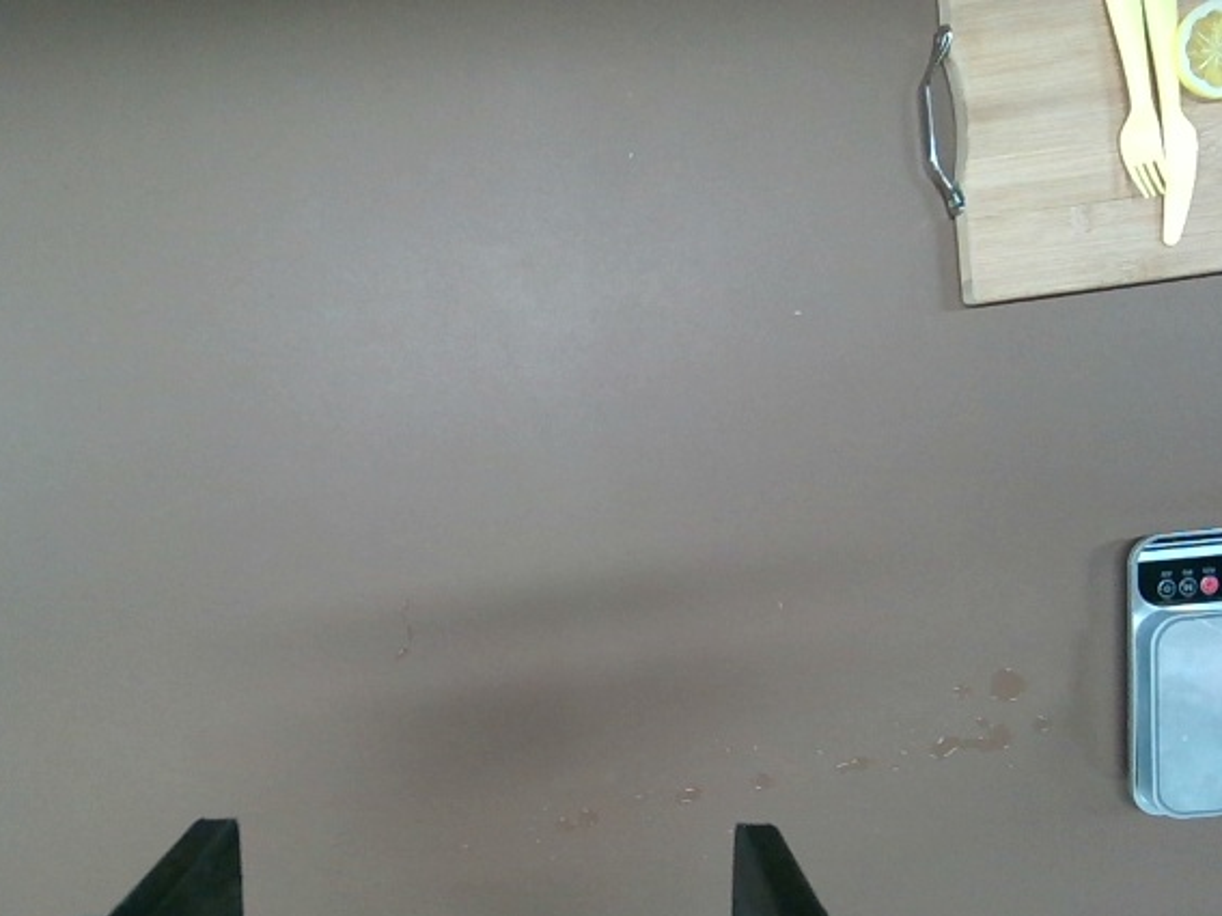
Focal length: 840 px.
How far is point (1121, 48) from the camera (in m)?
0.531
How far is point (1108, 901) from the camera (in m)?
0.615
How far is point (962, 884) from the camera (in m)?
0.614
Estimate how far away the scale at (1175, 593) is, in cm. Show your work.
Physical span ~ 19.6 cm
Edge pixels: (1176, 533), (1176, 815)
Span in the image = 815 - 533 = 282 px
Depth = focal length * physical span / span in the image = 840 * 19.6 / 282 = 58.4 cm
